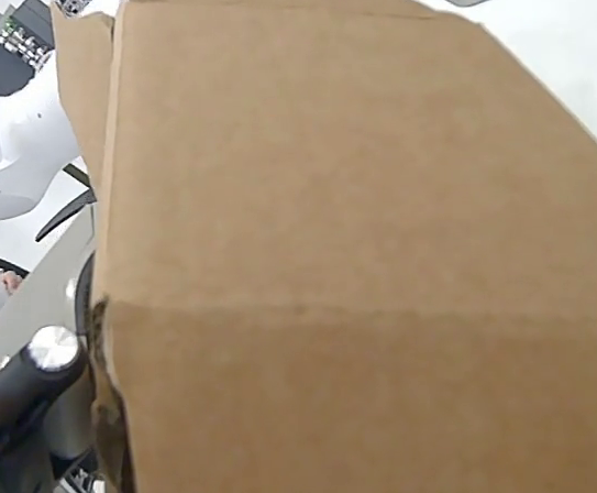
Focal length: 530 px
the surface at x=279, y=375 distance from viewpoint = 6cm
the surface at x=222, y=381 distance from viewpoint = 6cm
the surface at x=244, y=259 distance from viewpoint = 7cm
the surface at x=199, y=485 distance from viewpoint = 6cm
